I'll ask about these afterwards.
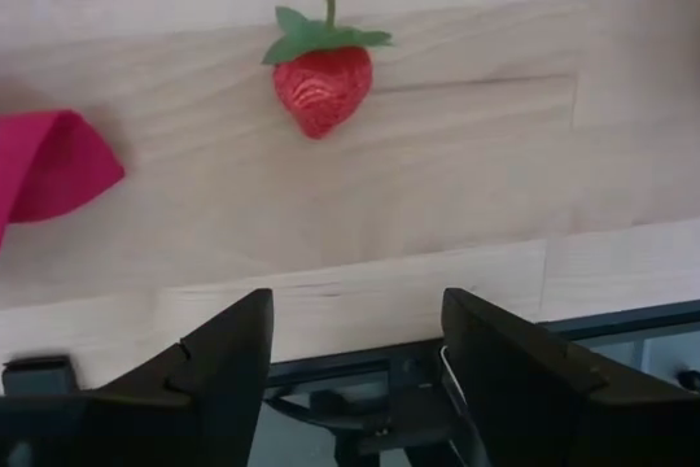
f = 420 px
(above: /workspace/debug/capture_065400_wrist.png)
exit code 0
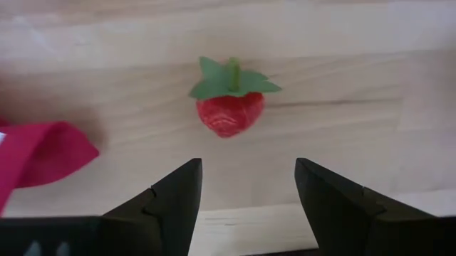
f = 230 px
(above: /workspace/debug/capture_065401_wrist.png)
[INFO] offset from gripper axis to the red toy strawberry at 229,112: Left: 1.0 centimeters, then up: 2.9 centimeters.
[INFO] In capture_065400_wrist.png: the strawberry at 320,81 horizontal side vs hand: Left.
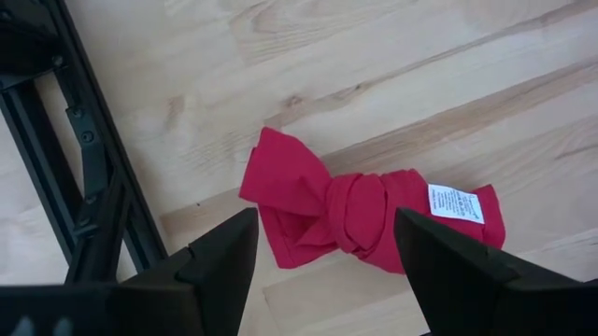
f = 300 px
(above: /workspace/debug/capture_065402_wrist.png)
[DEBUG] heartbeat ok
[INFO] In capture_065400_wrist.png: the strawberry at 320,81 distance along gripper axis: 3.7 centimeters.
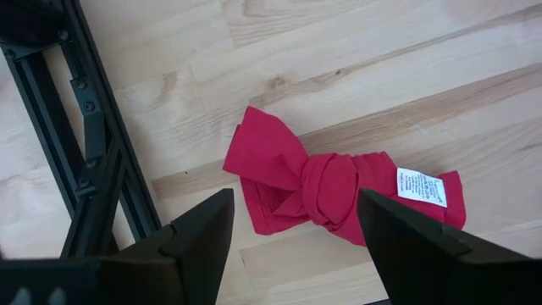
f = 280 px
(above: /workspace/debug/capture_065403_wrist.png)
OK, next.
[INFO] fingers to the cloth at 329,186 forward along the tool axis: 10.0 centimeters.
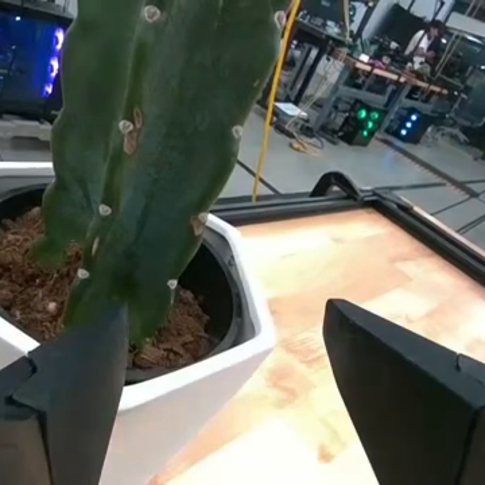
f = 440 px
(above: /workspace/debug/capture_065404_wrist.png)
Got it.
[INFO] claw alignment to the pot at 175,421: Left: 1.6 centimeters, then down: 5.9 centimeters.
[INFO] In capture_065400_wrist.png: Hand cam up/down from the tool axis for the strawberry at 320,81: Up.
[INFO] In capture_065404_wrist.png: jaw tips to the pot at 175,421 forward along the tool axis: 3.2 centimeters.
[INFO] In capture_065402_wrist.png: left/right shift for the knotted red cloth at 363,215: Right: 3.5 centimeters.
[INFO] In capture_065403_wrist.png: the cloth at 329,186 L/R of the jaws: Right.
